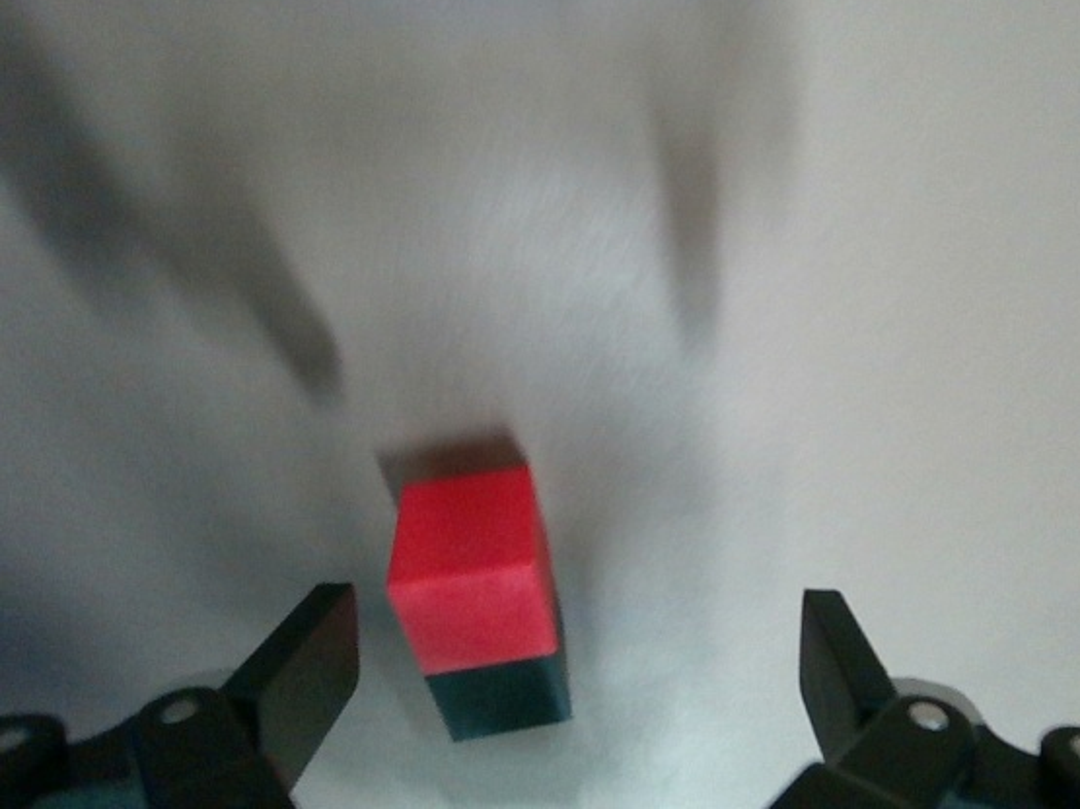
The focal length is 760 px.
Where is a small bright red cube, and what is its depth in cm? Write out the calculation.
Position in the image: (466, 559)
Endpoints: (453, 478), (483, 665)
Apparent size = sqrt((483 - 453)^2 + (665 - 478)^2) = 189 px
Actual size ≈ 4.5 cm
Depth = focal length * actual size / apparent size = 760 * 4.5 / 189 = 18.1 cm
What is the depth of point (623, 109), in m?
0.15
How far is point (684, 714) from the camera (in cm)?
27.5
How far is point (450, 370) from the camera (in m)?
0.18
